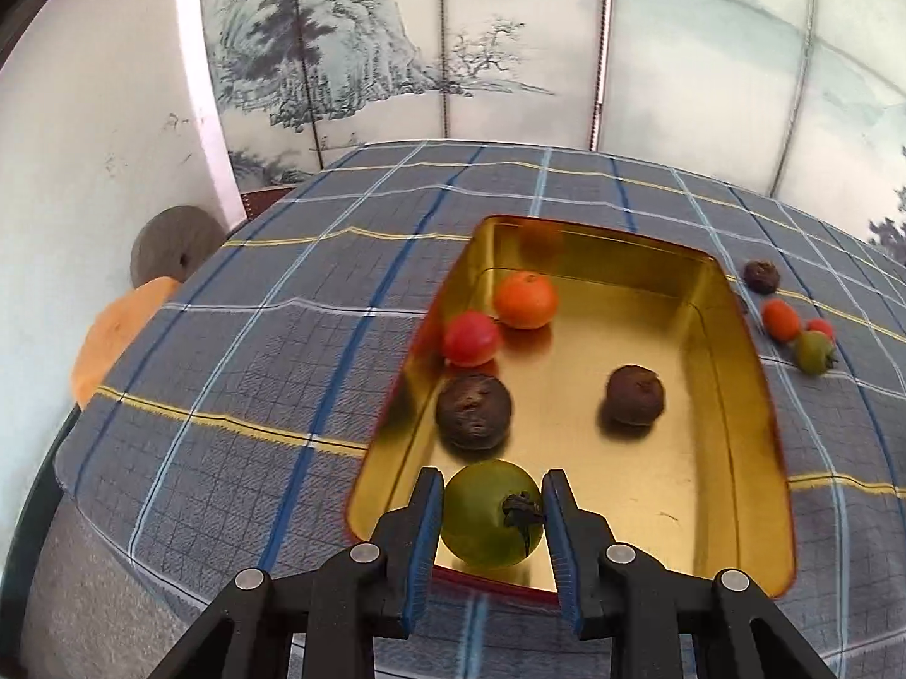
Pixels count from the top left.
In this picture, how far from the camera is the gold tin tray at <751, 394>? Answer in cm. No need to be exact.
18 centimetres
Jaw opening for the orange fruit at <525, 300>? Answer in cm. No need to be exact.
4 centimetres
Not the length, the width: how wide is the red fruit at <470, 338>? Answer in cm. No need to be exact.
4 centimetres
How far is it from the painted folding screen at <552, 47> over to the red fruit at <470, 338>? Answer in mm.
919 millimetres
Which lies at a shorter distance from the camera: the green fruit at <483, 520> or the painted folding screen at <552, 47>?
the green fruit
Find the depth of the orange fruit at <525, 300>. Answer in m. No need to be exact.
0.23 metres
